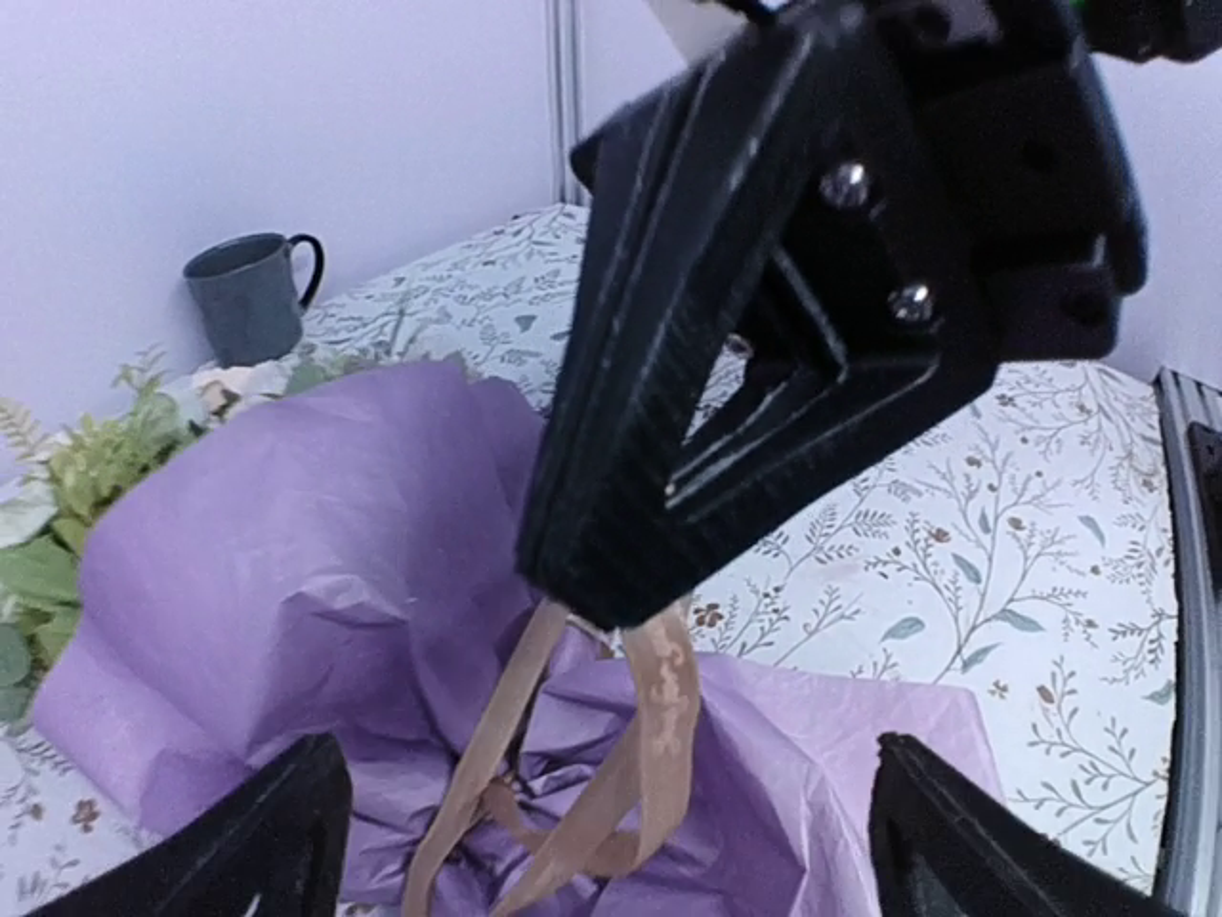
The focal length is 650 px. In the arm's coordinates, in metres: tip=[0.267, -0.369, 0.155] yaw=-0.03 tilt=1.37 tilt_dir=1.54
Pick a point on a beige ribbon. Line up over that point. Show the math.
Beige ribbon: pixel (655, 663)
Spot straight below the gripper: (599, 896)
Offset right in the image ~ 0.007 m
Offset up in the image ~ 0.011 m
Image right, in the arm's axes = (cos(yaw), sin(yaw)) = (cos(-0.03), sin(-0.03)) = (1.000, -0.030)
Image up, in the arm's axes = (-sin(yaw), cos(yaw)) = (0.030, 1.000)
Move = offset right * image right + offset up * image up = 0.007 * (1.000, -0.030) + 0.011 * (0.030, 1.000) = (0.007, 0.011) m
Target = tip + move = (0.267, -0.369) + (0.007, 0.011) = (0.274, -0.358) m
Length of the move = sqrt(0.007**2 + 0.011**2) = 0.013 m
Already lined up (within 0.02 m)? 0.013 < 0.02, so yes
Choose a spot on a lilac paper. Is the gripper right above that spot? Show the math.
Lilac paper: pixel (308, 577)
Spot straight below the gripper: (599, 896)
Offset right in the image ~ -0.076 m
Offset up in the image ~ 0.058 m
Image right, in the arm's axes = (cos(yaw), sin(yaw)) = (cos(-0.03), sin(-0.03)) = (1.000, -0.030)
Image up, in the arm's axes = (-sin(yaw), cos(yaw)) = (0.030, 1.000)
Move = offset right * image right + offset up * image up = -0.076 * (1.000, -0.030) + 0.058 * (0.030, 1.000) = (-0.074, 0.060) m
Target = tip + move = (0.267, -0.369) + (-0.074, 0.060) = (0.193, -0.309) m
Length of the move = sqrt((-0.074)**2 + 0.060**2) = 0.095 m
Lined up (within 0.02 m)? 0.095 >= 0.02, so no
